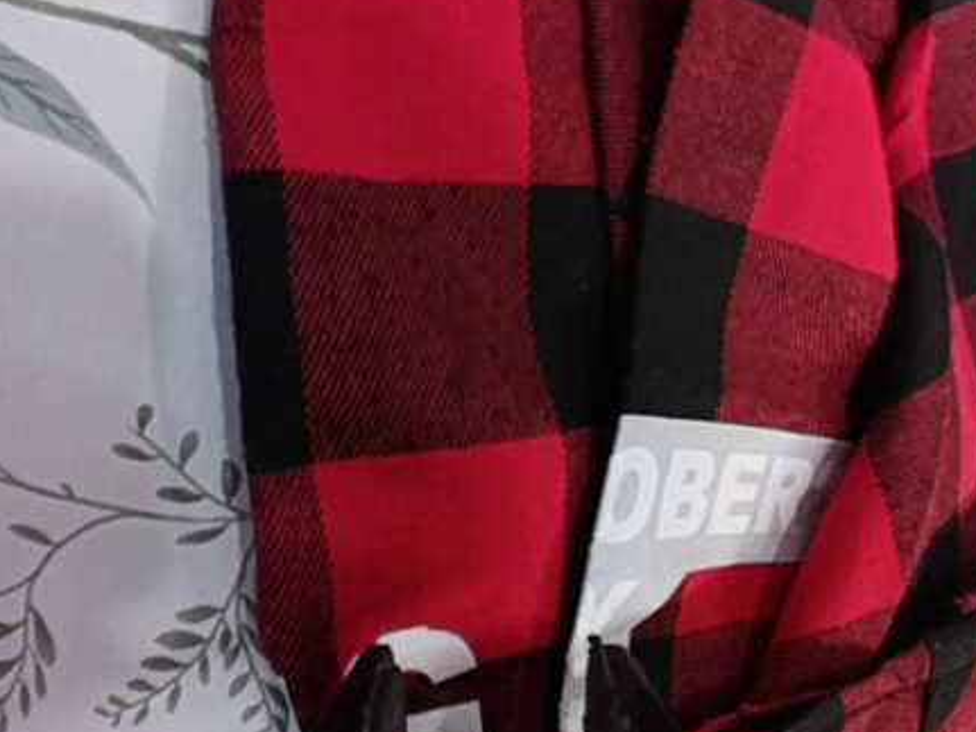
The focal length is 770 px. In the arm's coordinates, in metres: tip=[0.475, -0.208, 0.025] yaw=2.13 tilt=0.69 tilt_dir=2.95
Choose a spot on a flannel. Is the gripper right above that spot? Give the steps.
Flannel: at (648, 84)
Spot straight below the gripper: (449, 638)
Gap right in the image: about 0.033 m
Gap up in the image: about 0.084 m
Image right, in the arm's axes = (cos(yaw), sin(yaw)) = (cos(2.13), sin(2.13)) = (-0.531, 0.848)
Image up, in the arm's axes = (-sin(yaw), cos(yaw)) = (-0.848, -0.531)
Move = gap right * image right + gap up * image up = 0.033 * (-0.531, 0.848) + 0.084 * (-0.848, -0.531) = (-0.089, -0.017) m
Goal = tip + move = (0.475, -0.208) + (-0.089, -0.017) = (0.386, -0.225) m
Length of the move = sqrt((-0.089)^2 + (-0.017)^2) = 0.091 m
Lined up (within 0.02 m)? 0.091 >= 0.02, so no
